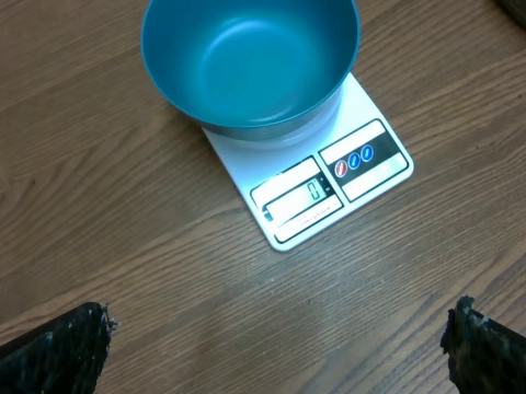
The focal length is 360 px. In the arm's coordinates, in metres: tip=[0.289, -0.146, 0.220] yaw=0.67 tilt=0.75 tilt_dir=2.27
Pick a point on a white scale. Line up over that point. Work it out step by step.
White scale: pixel (310, 174)
Where the gripper would land: (286, 310)
Gap right in the picture ≈ 0.022 m
Gap up in the picture ≈ 0.119 m
Picture right, in the arm's axes = (cos(yaw), sin(yaw)) = (cos(0.67), sin(0.67)) = (0.784, 0.621)
Picture up, in the arm's axes = (-sin(yaw), cos(yaw)) = (-0.621, 0.784)
Move = gap right × picture right + gap up × picture up = 0.022 × (0.784, 0.621) + 0.119 × (-0.621, 0.784) = (-0.057, 0.107) m
Target = tip + move = (0.289, -0.146) + (-0.057, 0.107) = (0.232, -0.039) m
Length of the move = √((-0.057)² + 0.107²) = 0.121 m
Lined up before the move (within 0.02 m)? 0.121 ≥ 0.02, so no
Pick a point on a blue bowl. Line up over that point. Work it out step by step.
Blue bowl: pixel (250, 59)
Where the gripper would land: (286, 310)
Gap right in the picture ≈ -0.034 m
Gap up in the picture ≈ 0.225 m
Picture right, in the arm's axes = (cos(yaw), sin(yaw)) = (cos(0.67), sin(0.67)) = (0.784, 0.621)
Picture up, in the arm's axes = (-sin(yaw), cos(yaw)) = (-0.621, 0.784)
Move = gap right × picture right + gap up × picture up = -0.034 × (0.784, 0.621) + 0.225 × (-0.621, 0.784) = (-0.166, 0.155) m
Target = tip + move = (0.289, -0.146) + (-0.166, 0.155) = (0.123, 0.009) m
Length of the move = √((-0.166)² + 0.155²) = 0.227 m
Lined up before the move (within 0.02 m)? 0.227 ≥ 0.02, so no
